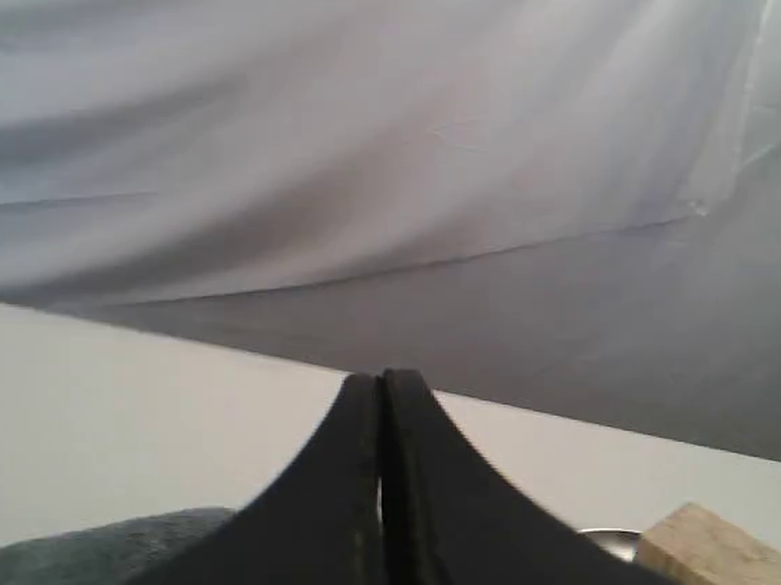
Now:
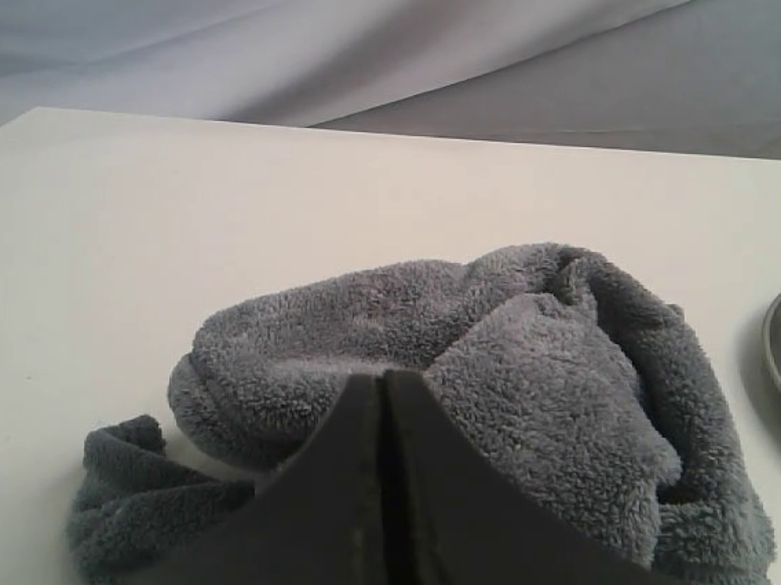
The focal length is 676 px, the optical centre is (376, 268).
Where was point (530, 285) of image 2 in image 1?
hidden
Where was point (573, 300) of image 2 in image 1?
hidden
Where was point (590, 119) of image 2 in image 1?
[398, 346]
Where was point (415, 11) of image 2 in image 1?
[250, 231]
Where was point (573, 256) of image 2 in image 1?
hidden
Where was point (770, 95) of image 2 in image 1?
[544, 346]
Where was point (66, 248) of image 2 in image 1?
out of view
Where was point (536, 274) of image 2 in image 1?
hidden
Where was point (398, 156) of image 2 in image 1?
[210, 375]
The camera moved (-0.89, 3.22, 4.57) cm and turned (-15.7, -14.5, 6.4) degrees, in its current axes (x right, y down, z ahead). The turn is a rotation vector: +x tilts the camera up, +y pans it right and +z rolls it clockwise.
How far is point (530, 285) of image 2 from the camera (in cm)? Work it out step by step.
Same point in image 1: hidden, so can't triangulate
Depth ≈ 30.3 cm
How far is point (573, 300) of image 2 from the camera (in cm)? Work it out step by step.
Same point in image 1: hidden, so can't triangulate
Depth ≈ 29.3 cm
